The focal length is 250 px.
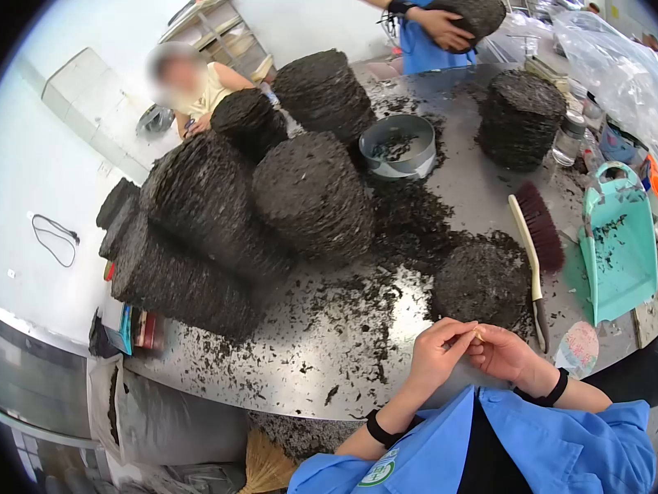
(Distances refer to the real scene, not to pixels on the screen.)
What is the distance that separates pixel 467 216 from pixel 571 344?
38.6cm

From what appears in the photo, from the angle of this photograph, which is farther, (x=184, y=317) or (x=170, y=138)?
(x=170, y=138)

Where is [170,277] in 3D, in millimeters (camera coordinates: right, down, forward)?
(-338, 61, 462)

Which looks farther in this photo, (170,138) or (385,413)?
(170,138)

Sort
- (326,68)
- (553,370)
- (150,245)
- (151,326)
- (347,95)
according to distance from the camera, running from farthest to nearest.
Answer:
(151,326), (347,95), (326,68), (150,245), (553,370)

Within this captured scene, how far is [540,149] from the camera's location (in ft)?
1.383

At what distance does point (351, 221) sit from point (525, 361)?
396mm

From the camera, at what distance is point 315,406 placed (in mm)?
487

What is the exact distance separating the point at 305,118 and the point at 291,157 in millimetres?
194

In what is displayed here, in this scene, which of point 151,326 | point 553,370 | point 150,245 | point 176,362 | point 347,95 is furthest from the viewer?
point 151,326

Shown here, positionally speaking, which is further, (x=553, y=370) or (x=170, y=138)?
(x=170, y=138)

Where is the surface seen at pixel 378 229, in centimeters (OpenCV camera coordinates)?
(11.6, -4.3, 59.6)

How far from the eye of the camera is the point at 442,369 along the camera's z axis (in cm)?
29.2

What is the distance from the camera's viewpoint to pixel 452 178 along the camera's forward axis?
1.920 feet

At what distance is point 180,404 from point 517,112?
167.7 cm

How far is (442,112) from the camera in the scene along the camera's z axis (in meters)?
0.714

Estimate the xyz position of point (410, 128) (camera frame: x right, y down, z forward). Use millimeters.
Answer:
(251, -378, 714)

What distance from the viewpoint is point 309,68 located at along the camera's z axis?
0.543 metres

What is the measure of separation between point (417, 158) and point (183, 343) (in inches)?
37.06

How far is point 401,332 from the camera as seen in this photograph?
484 mm

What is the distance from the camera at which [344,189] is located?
442 mm

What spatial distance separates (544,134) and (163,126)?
6.700ft

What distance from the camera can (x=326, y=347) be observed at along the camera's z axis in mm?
535
